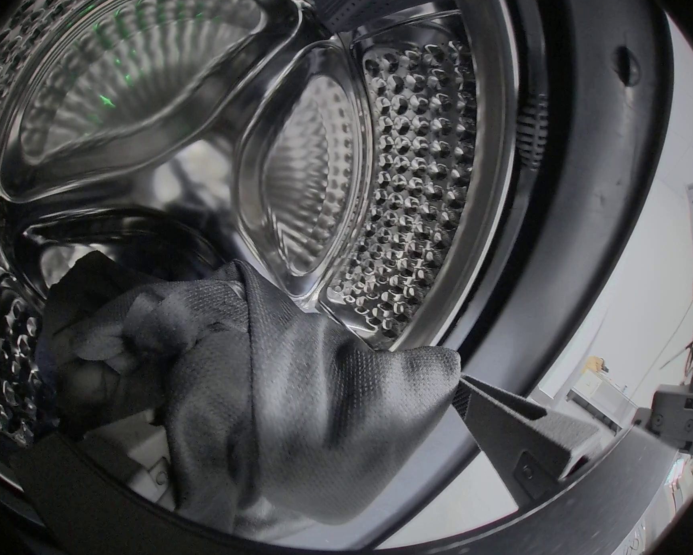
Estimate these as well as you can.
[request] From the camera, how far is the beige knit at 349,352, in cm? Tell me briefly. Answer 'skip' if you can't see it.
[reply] skip
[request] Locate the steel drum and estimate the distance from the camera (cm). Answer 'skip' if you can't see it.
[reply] 413,164, 23.8cm
